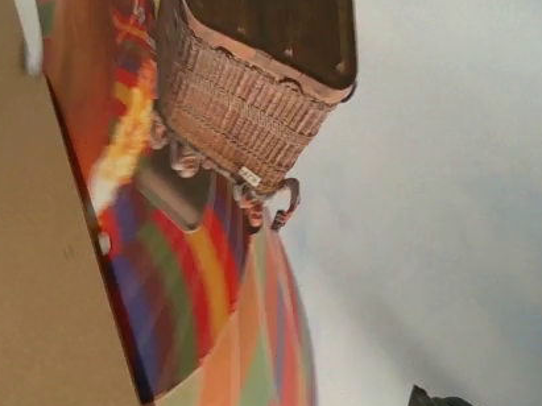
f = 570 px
1. distance from pixel x=329, y=178 to pixel x=371, y=343?
Options: 34 mm | 63 mm
63 mm
2. I'm trying to tell which is farther from the camera, pixel x=371, y=343 or pixel x=61, y=334.
Options: pixel x=371, y=343 | pixel x=61, y=334
pixel x=61, y=334
3. Is pixel x=25, y=372 more distant from the camera than 320 mm?
Options: No | Yes
No
4. Checking: how far is pixel x=23, y=309 from my camera right now?
Options: 929 mm | 239 mm | 1831 mm | 472 mm
239 mm
5. Report the depth value at pixel x=329, y=178.
Options: 107 mm | 217 mm | 52 mm
217 mm
6. What depth would a depth sensor at the camera report for pixel x=381, y=56?
Options: 232 mm | 374 mm | 143 mm | 89 mm
232 mm
7. How far off is pixel x=389, y=356 from whoever took this picture?
Options: 114 mm | 70 mm | 183 mm
183 mm
